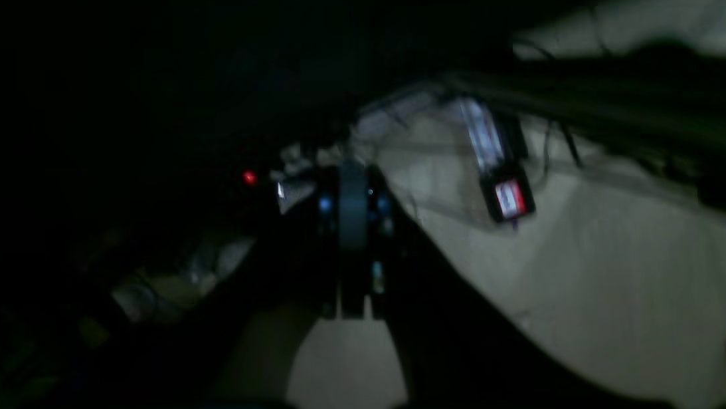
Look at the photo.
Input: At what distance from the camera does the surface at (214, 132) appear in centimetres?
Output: The surface at (214, 132) appears at a camera distance of 14.7 centimeters.
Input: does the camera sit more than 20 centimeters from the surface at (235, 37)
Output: no
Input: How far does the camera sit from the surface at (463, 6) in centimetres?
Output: The camera sees the surface at (463, 6) at a depth of 12.5 centimeters.
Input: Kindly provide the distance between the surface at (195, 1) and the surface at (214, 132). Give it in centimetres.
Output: The surface at (195, 1) and the surface at (214, 132) are 4.7 centimeters apart.
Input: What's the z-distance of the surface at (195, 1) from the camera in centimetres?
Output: In camera coordinates, the surface at (195, 1) has a depth of 12.6 centimeters.
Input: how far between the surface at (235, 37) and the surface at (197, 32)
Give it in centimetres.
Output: The segment joining the surface at (235, 37) and the surface at (197, 32) has a length of 1.3 centimeters.
